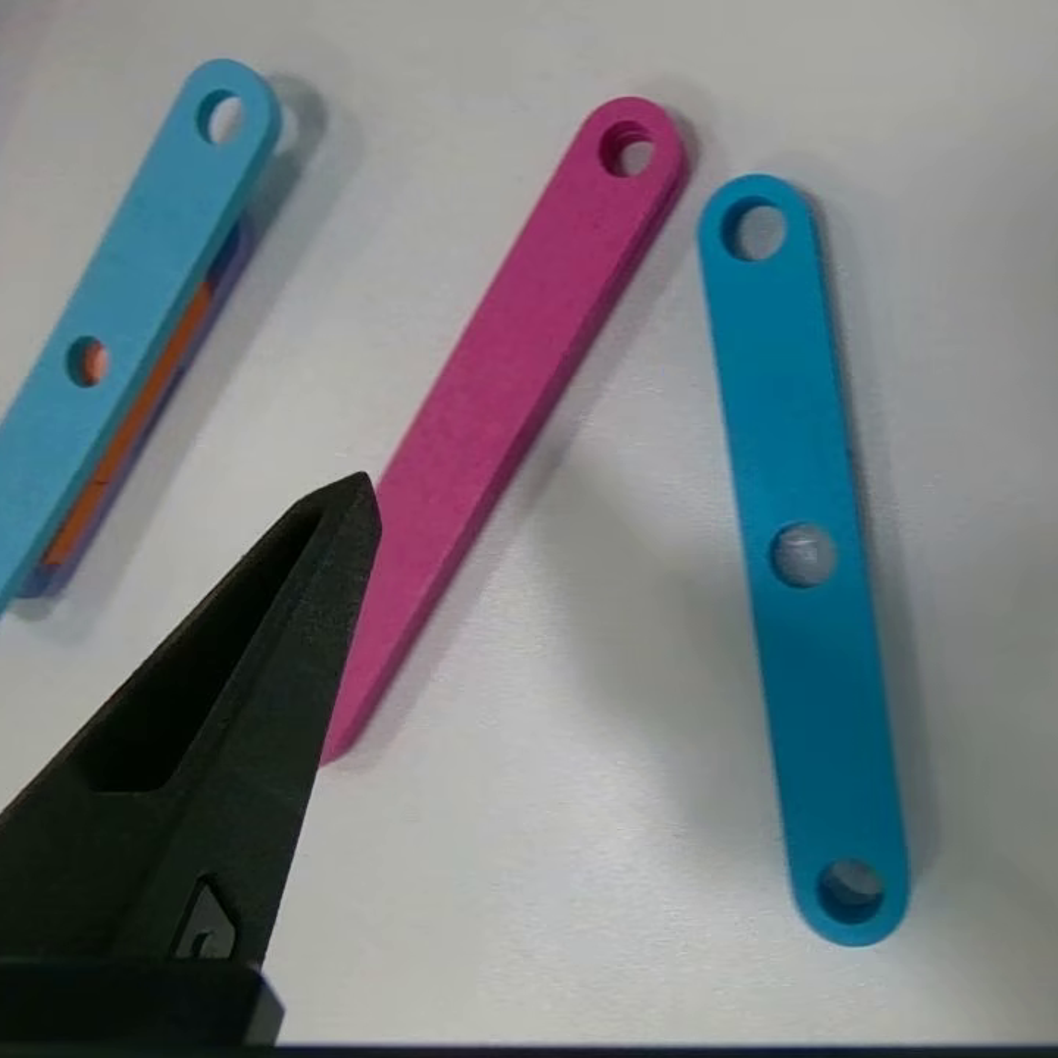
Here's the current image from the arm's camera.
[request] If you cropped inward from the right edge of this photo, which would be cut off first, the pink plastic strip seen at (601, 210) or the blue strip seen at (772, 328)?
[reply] the blue strip
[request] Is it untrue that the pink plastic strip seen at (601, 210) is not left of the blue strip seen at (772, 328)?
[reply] yes
